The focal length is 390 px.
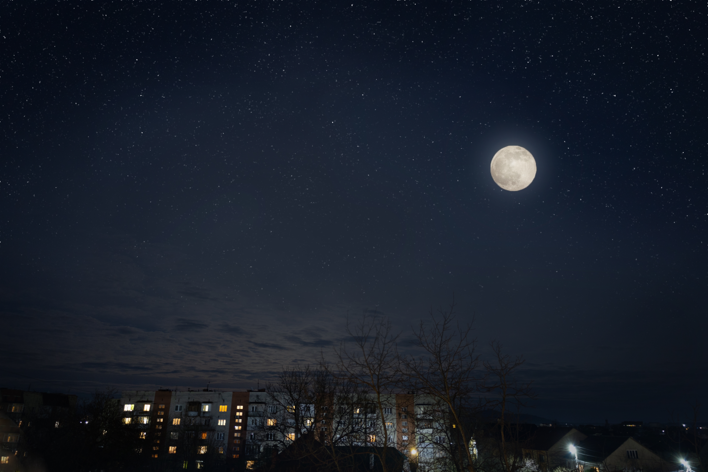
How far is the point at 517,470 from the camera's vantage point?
8.11 meters

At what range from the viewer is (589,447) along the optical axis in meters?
63.1

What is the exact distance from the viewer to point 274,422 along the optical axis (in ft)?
145

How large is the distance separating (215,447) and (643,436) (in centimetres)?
7673

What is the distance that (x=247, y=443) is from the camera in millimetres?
79562

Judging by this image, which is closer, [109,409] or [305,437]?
[305,437]

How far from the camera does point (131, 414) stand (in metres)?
68.1

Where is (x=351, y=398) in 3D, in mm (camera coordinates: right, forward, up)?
(-103, 18844, -7745)

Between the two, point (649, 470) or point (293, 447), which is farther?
point (649, 470)

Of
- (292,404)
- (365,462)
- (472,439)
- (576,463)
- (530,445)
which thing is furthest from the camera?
(576,463)

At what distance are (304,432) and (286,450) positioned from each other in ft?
6.57

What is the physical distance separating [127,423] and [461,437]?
53.1 meters

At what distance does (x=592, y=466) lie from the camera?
5259 centimetres

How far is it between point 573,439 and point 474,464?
7551 cm

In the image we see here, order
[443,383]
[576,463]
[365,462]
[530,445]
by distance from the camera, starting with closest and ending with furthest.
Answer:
[443,383]
[530,445]
[365,462]
[576,463]

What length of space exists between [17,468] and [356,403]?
4081cm

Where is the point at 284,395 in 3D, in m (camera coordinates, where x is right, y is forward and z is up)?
(-9.42, 53.06, -21.42)

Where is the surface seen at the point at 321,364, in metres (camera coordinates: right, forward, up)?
(-1.09, 13.05, -4.24)

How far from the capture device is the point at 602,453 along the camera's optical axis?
56812 millimetres

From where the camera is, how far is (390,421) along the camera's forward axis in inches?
288

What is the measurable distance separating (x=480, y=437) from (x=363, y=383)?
32.6 ft

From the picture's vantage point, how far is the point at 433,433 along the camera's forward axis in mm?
8656

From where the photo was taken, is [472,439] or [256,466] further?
[256,466]
